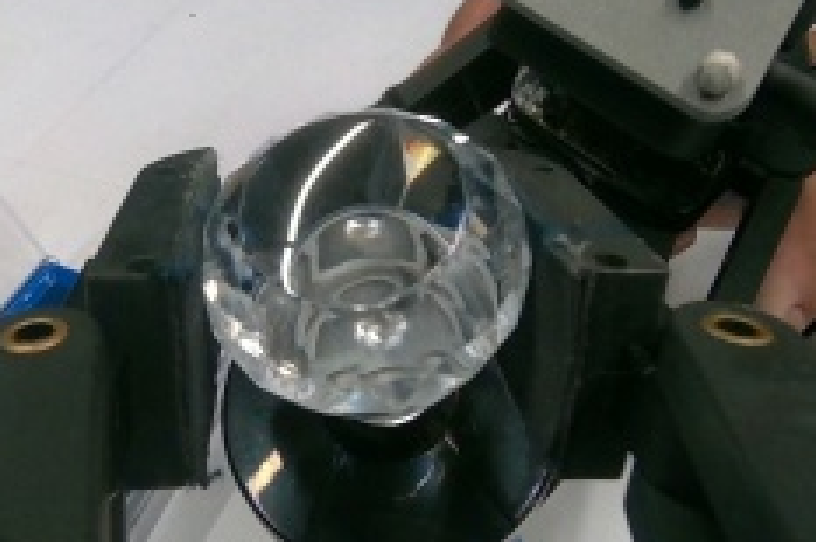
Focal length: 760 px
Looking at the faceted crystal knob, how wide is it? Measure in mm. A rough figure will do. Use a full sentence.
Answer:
Measured across, the faceted crystal knob comes to 41 millimetres.
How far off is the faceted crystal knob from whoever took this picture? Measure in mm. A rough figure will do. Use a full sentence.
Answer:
From the lens, the faceted crystal knob is about 93 millimetres away.
